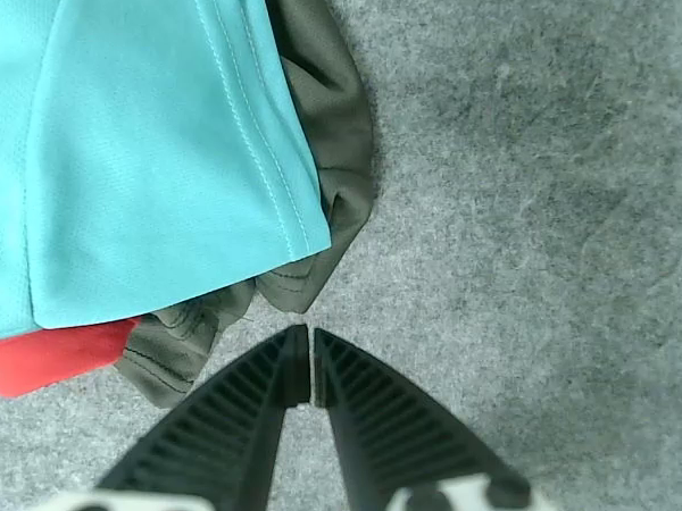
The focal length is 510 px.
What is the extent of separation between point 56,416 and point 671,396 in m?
0.30

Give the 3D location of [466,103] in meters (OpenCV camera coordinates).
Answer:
(0.053, -0.064, 0.218)

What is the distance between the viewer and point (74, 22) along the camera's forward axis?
0.15 m

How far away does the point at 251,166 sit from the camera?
0.18 meters

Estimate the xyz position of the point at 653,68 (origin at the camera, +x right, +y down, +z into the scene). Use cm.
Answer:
(12.9, -7.7, 21.2)

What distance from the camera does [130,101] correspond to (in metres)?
0.16

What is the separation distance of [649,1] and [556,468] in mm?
214

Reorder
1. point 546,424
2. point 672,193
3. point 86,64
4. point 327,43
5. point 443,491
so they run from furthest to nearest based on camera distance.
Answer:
point 546,424 > point 672,193 > point 327,43 > point 86,64 > point 443,491

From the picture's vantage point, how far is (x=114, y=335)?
175 millimetres

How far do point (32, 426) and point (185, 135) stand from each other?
0.19m

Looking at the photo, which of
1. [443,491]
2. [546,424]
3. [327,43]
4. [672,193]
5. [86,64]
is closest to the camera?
[443,491]

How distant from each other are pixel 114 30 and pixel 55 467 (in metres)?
0.22

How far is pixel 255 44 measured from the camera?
186 mm

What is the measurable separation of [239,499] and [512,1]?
209 millimetres

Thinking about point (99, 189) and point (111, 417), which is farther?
point (111, 417)

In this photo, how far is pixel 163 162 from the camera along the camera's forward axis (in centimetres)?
16.5

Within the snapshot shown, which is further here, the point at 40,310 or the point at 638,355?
the point at 638,355

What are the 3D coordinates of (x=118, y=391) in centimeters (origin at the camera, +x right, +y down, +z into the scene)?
(-10.9, 6.7, 25.4)

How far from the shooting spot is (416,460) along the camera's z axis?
3.39 inches

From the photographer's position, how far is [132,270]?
0.17 metres

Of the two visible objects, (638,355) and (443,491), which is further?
(638,355)

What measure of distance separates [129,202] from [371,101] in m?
0.11

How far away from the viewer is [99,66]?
155mm
